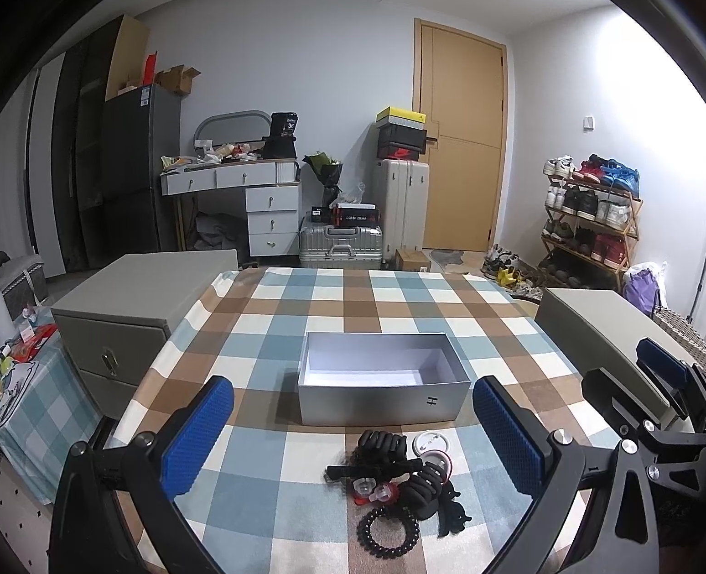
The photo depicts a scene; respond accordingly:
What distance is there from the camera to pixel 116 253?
1585 mm

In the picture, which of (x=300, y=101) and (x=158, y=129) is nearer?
(x=158, y=129)

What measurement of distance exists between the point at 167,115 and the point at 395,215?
1853mm

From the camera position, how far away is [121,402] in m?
0.466

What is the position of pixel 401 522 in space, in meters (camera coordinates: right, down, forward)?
(0.043, 0.206, 0.180)

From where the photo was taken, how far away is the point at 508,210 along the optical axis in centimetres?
225.3

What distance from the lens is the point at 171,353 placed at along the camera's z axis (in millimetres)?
357

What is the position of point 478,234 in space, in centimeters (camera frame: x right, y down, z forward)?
(116.8, -49.7, 241.9)

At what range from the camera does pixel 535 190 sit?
1.846 m

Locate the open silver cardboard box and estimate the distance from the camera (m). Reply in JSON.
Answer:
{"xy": [385, 400], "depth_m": 0.269}

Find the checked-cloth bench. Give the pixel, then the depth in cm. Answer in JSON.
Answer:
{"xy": [271, 334], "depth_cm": 44.1}

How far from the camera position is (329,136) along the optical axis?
1.930 meters

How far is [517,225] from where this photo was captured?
2141 millimetres

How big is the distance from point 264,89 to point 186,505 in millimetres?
2361

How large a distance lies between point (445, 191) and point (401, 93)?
91.9 centimetres

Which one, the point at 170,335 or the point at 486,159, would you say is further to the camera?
the point at 486,159

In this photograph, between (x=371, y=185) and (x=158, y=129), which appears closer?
(x=158, y=129)

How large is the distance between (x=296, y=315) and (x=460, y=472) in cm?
37.3

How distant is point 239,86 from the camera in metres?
1.646
